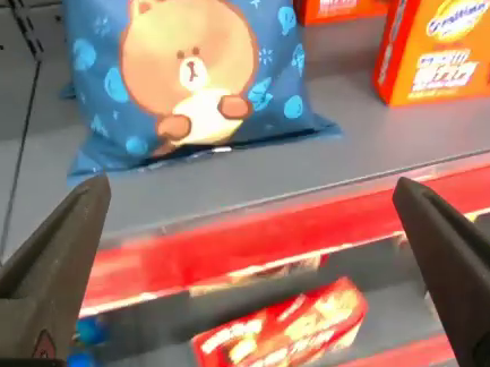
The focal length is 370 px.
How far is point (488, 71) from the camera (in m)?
0.300
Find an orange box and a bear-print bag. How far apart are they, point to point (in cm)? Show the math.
Orange box: at (472, 45), depth ≈ 28.3 cm
Bear-print bag: at (188, 61), depth ≈ 23.3 cm
Difference across the image ≈ 21.5 cm
Depth difference = 28.3 − 23.3 = 5.0 cm
Distance = √(difference across the image² + depth difference²) = √(21.5² + 5.0²) = 22.1 cm
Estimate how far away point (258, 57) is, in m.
0.240
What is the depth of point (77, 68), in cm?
24.0
